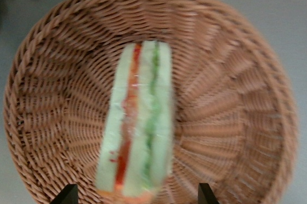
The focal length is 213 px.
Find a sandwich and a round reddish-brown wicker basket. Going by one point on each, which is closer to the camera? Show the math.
Sandwich: pixel (137, 137), depth: about 17.5 cm
Round reddish-brown wicker basket: pixel (247, 104), depth: about 21.6 cm
Comparison: 17.5 < 21.6
Answer: sandwich
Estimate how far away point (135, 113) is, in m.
0.177
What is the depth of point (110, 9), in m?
0.189
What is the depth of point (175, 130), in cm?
24.3
